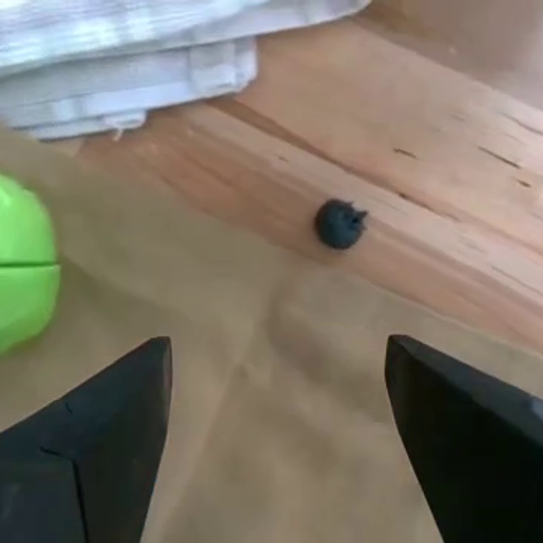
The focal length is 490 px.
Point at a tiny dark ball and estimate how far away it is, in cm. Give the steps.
Location: (338, 223)
Edge pixels: (317, 213), (361, 235)
Size in the image = √((361 - 317)² + (235 - 213)²) = 49 px
Physical size ≈ 1.5 cm
Distance = focal length · physical size / size in the image = 490 · 1.5 / 49 = 15.0 cm
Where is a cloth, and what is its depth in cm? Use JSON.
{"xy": [287, 472], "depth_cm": 14.8}
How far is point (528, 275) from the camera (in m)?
0.154
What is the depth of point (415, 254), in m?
0.155
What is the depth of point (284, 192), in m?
0.158
